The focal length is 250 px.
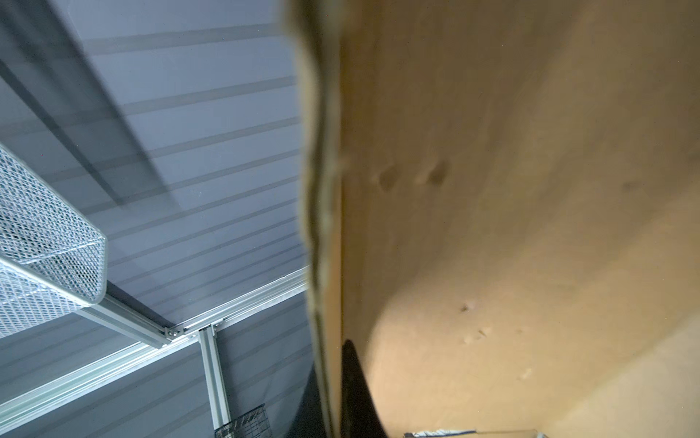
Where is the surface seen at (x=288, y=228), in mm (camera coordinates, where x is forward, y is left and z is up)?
(559, 110, -32)

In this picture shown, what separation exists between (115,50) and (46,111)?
0.288 feet

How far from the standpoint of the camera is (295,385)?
1.972ft

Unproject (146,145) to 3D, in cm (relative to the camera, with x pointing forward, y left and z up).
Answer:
(29.6, 23.0, 7.7)

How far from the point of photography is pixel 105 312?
42.0cm

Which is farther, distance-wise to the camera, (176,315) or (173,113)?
(176,315)

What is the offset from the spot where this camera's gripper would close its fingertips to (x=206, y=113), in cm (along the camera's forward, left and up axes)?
(20.9, 16.0, 16.5)

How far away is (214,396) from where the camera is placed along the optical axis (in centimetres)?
56.0

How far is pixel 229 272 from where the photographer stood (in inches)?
22.36

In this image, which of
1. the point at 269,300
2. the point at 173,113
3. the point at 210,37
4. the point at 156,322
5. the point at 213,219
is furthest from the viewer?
the point at 269,300

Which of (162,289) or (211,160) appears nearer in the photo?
(211,160)

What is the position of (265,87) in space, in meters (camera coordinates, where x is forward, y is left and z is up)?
(0.314, 0.092, 0.150)

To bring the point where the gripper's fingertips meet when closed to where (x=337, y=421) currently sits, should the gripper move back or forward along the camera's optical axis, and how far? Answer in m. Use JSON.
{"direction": "back", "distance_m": 0.034}

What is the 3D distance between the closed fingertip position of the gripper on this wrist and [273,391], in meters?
0.627

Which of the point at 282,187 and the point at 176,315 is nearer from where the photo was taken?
the point at 282,187

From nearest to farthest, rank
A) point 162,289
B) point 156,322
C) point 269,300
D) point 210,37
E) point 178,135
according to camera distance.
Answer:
point 210,37
point 178,135
point 162,289
point 156,322
point 269,300

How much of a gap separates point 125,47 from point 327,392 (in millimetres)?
315

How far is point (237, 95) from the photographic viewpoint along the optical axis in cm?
30.5

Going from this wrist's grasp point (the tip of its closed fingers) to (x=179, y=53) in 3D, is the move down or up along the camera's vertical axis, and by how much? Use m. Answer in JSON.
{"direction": "up", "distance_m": 0.203}

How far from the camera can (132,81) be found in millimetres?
248

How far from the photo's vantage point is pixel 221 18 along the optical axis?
0.806ft

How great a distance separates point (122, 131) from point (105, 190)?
0.087 metres

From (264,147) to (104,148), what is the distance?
18.3 cm

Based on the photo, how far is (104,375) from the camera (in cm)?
56.1

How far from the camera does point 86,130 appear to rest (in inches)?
10.13

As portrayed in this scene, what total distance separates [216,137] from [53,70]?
0.479ft

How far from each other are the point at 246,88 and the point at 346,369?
0.318 metres
